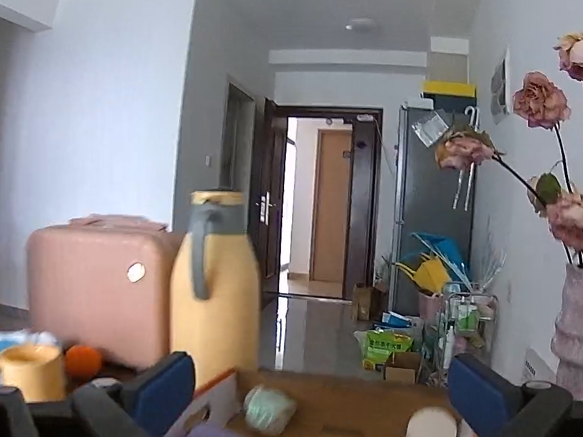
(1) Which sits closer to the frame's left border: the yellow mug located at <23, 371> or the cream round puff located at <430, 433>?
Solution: the yellow mug
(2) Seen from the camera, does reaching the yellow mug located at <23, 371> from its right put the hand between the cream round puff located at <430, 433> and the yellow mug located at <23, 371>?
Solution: yes
